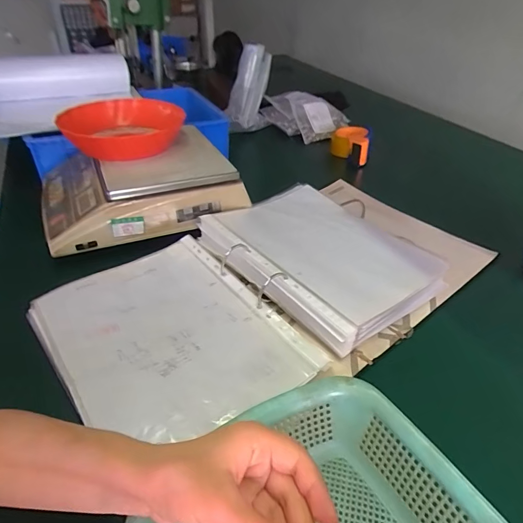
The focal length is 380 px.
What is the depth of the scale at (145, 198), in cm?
65.9
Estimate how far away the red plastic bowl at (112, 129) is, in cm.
66.8
